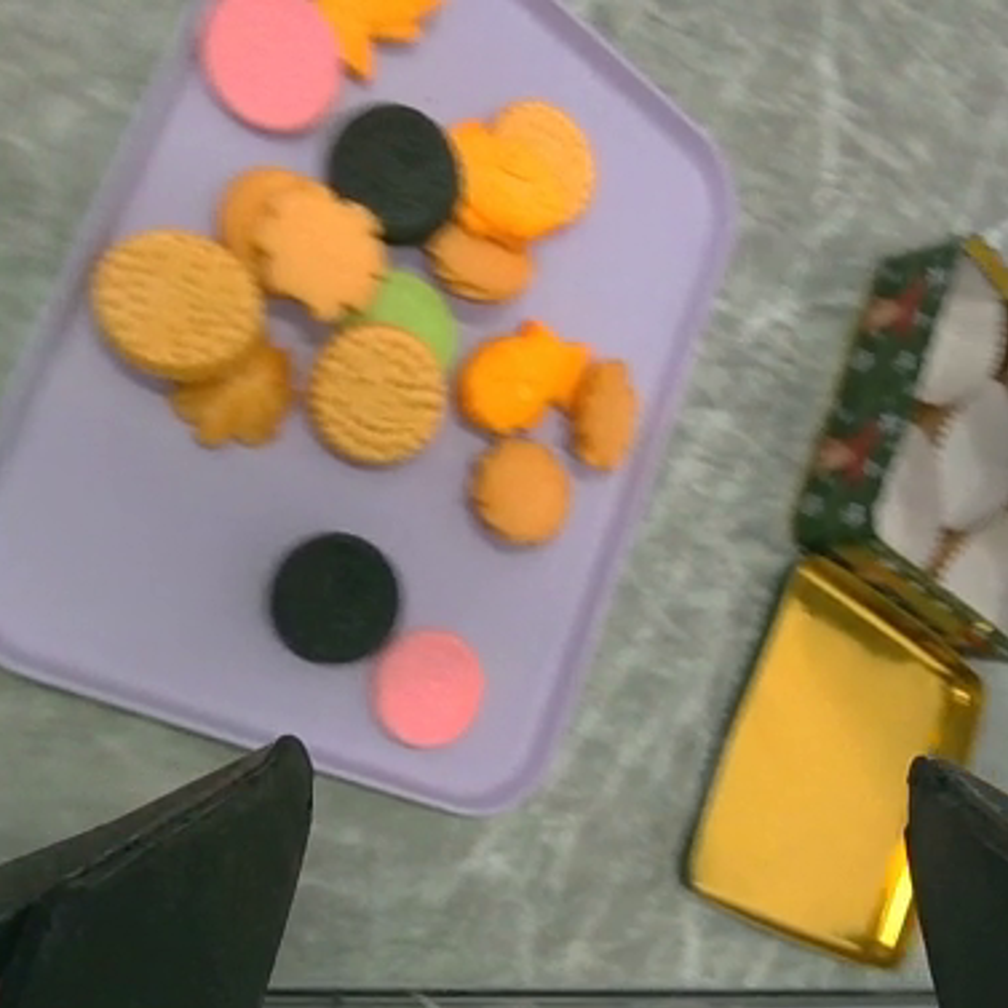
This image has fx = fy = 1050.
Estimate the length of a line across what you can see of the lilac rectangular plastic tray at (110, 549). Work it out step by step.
Real size ≈ 22.7 cm
Edge pixels: (70, 260), (657, 469)
Size in the image = √((657 - 70)² + (469 - 260)²) = 623 px
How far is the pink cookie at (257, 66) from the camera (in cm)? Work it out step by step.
Real size ≈ 4.3 cm
Edge pixels: (204, 66), (340, 66)
Size in the image = 340 - 204 = 136 px
Depth = focal length · real size / size in the image = 1050 · 4.3 / 136 = 33.2 cm
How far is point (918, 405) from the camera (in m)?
0.527
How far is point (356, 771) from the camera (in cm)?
38.0
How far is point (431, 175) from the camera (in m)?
0.362
